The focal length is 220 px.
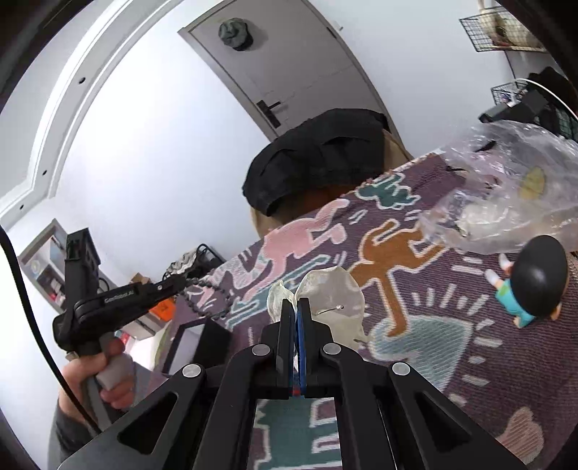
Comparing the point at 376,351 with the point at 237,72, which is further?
the point at 237,72

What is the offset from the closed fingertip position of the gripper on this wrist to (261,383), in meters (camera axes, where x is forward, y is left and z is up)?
(-0.064, 0.012, -0.009)

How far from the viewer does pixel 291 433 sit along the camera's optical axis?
18.7cm

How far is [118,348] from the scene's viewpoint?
0.564ft

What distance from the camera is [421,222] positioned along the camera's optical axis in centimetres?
25.6

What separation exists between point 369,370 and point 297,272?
0.332 meters

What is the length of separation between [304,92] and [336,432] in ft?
5.640

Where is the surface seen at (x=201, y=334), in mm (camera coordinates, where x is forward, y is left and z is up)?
(323, 148, -139)

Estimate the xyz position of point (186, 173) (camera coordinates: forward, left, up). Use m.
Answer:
(1.606, 0.869, 0.615)

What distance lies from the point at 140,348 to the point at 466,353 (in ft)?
11.976

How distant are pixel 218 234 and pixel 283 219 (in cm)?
143.1

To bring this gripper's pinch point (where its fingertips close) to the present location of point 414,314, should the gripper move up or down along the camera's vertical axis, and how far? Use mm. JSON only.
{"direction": "down", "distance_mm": 37}

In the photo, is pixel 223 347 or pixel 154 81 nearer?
pixel 223 347

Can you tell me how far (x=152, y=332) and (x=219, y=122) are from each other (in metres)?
2.761

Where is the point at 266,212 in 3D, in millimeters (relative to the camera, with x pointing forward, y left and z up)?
(648, 76, 106)

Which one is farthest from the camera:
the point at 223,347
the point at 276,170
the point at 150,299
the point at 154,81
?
the point at 154,81

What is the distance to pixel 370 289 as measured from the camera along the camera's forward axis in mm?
278

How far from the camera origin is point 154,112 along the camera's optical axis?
1.270 metres

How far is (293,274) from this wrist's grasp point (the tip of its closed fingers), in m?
0.272

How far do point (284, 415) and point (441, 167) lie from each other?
1.550 ft

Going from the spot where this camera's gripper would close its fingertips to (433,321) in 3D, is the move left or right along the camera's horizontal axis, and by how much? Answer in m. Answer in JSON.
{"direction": "right", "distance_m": 0.148}

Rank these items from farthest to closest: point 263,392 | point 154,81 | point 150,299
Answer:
1. point 154,81
2. point 150,299
3. point 263,392

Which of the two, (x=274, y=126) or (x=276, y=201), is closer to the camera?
(x=276, y=201)

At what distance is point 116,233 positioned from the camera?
6.101 feet

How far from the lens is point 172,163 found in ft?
5.043

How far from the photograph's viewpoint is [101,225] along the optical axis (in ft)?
5.859

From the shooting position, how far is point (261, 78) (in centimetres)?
121.7
